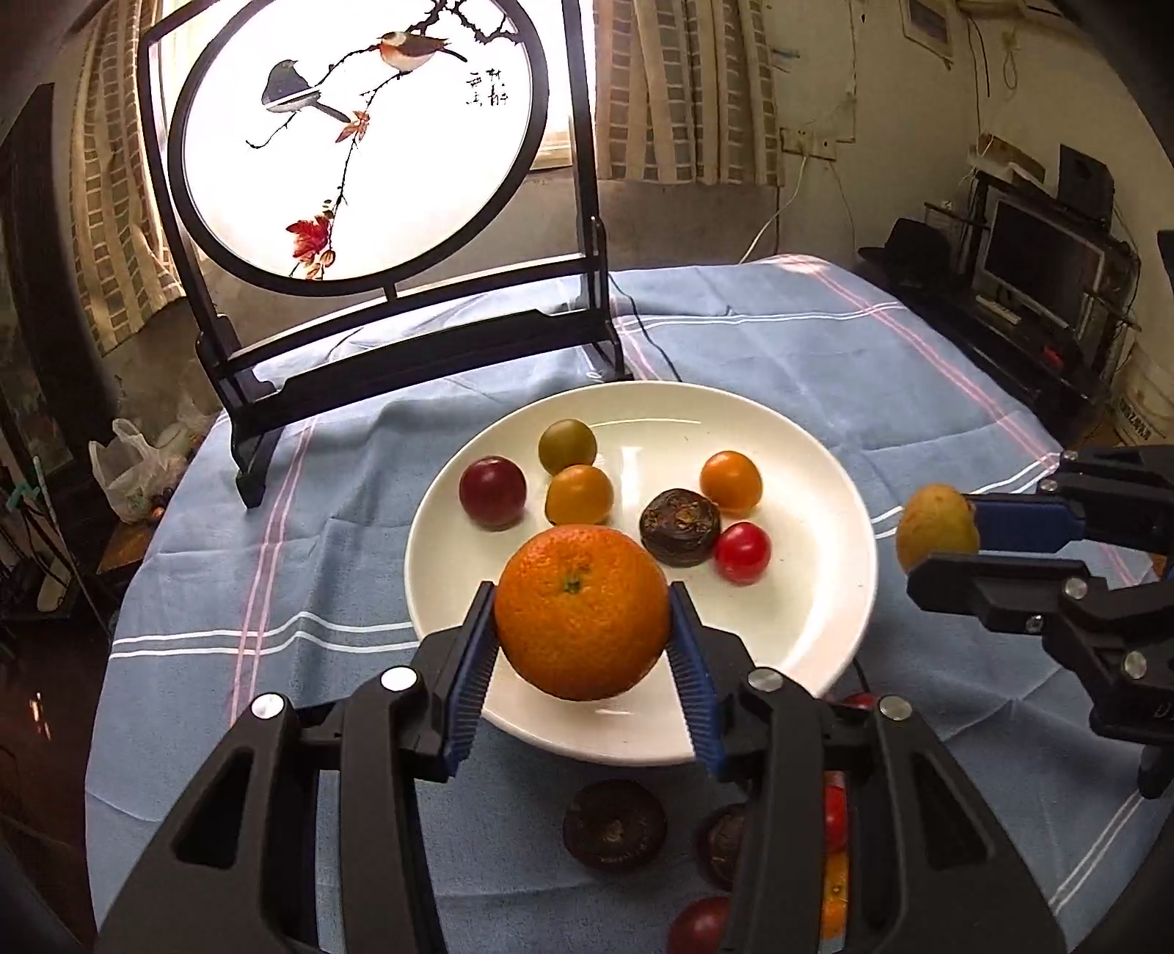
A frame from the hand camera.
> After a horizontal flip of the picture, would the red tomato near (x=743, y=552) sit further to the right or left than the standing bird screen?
left
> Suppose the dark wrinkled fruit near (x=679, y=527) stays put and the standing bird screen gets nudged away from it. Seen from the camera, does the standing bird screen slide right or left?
left
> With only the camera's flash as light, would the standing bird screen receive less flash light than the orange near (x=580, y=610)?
yes
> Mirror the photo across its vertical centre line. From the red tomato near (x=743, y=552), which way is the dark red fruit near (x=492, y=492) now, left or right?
right
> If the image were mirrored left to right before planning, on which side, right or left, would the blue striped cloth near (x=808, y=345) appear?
left
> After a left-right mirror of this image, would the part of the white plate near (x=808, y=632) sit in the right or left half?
left
